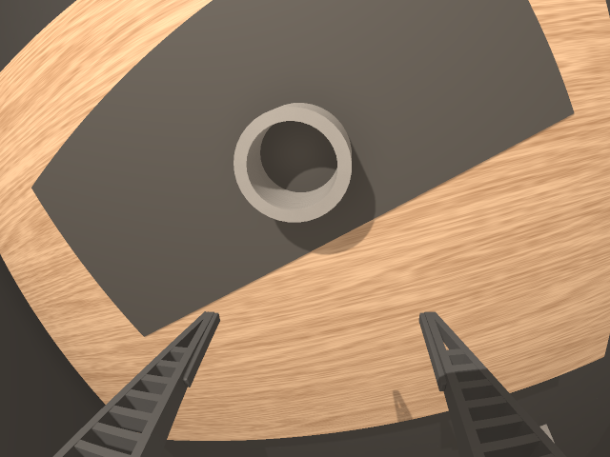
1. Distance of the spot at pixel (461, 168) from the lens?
12.3 in.
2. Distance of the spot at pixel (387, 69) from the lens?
11.2 in.
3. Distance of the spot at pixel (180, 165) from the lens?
13.6 in.
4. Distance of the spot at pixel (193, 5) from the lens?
11.0 in.
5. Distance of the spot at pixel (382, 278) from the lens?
14.8 in.
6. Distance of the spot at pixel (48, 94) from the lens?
13.0 in.
